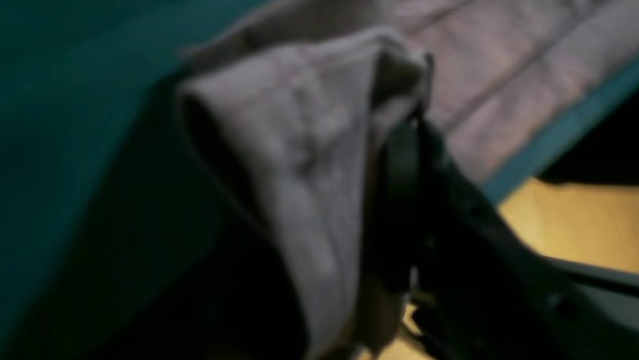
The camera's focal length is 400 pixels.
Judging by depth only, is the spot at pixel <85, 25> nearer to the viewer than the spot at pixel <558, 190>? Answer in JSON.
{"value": true}

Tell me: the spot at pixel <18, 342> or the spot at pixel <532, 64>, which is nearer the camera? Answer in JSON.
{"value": "spot at pixel <18, 342>"}

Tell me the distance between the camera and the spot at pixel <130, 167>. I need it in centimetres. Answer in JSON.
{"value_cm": 16.8}

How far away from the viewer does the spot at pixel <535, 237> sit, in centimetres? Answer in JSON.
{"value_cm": 121.3}

